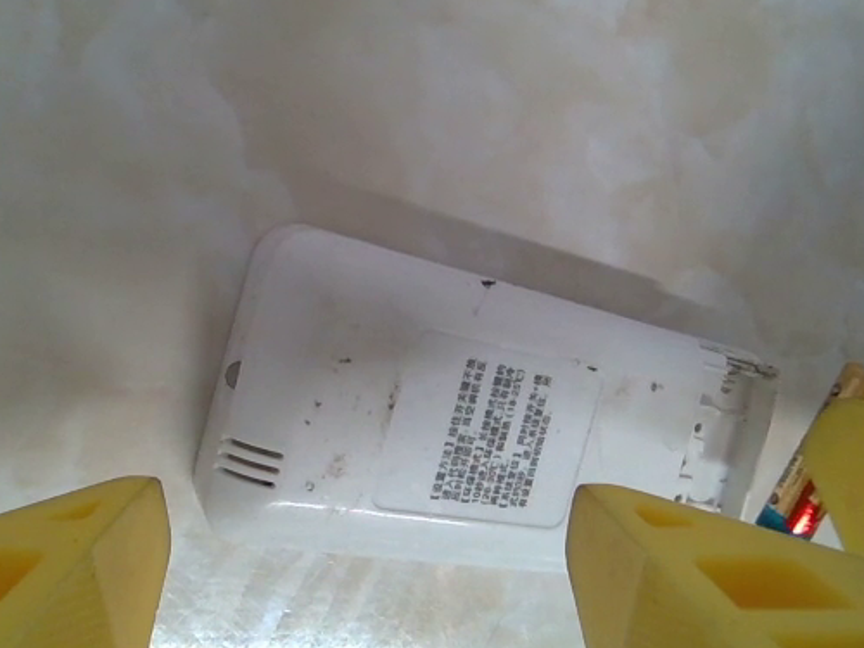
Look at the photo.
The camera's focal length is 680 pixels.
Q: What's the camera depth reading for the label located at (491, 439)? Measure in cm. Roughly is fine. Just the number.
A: 12
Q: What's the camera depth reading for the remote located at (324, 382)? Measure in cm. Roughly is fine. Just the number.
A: 11
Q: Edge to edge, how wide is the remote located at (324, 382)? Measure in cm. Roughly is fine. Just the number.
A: 5
